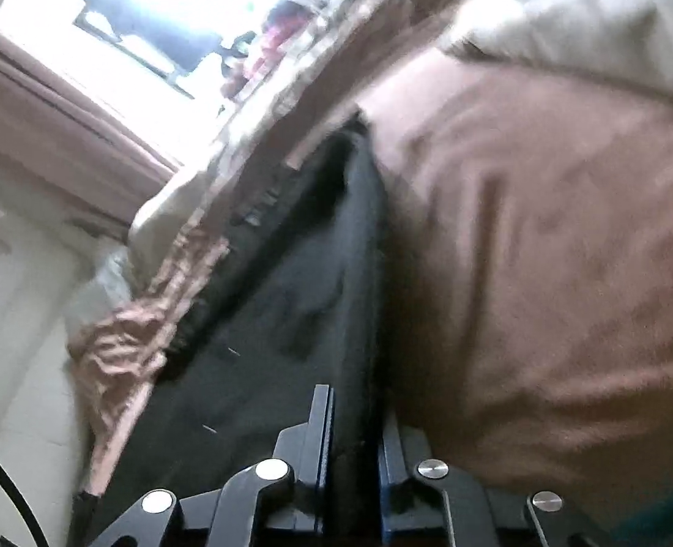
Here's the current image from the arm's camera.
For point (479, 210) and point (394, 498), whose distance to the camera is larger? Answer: Point (479, 210).
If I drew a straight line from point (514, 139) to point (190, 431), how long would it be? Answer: 287 mm.
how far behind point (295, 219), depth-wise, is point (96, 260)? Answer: 1376 mm.
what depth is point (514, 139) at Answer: 225 mm.
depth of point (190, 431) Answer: 220 mm.
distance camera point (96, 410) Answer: 1076 mm.
